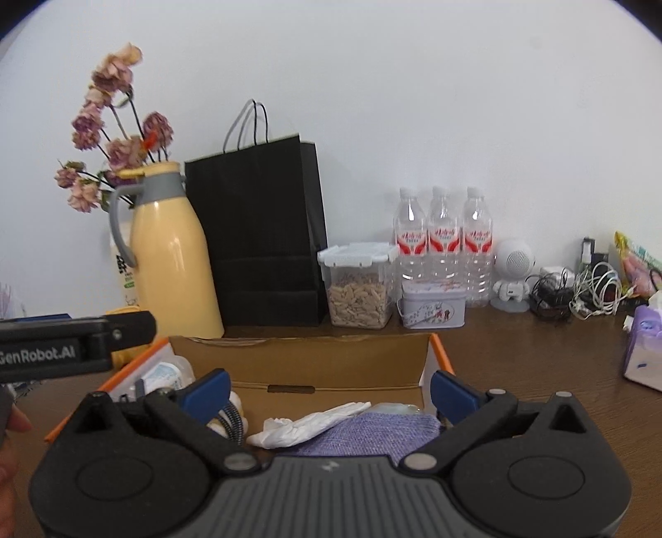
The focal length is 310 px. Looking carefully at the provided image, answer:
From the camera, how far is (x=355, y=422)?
21.4 centimetres

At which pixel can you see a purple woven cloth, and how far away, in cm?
(364, 431), 20.2 cm

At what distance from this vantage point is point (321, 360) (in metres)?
0.34

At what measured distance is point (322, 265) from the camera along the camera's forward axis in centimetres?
50.0

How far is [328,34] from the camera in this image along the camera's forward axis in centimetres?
46.6

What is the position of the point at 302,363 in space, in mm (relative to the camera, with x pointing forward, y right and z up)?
(347, -34, -74)

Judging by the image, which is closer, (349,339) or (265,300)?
(349,339)

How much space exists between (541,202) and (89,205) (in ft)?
3.00

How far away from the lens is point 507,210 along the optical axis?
52.2 cm

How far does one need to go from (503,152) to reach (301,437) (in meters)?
0.60

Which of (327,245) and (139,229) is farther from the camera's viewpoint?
(327,245)

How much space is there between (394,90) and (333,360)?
0.51 meters

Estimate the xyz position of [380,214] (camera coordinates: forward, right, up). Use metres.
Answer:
(0.578, 0.093, 0.163)

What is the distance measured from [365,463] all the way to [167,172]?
50.3 centimetres

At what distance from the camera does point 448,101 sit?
476 mm

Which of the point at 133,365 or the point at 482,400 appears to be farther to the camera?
the point at 133,365

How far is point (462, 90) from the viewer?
1.514 ft

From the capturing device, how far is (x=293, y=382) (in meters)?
0.36

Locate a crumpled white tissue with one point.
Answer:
(306,422)
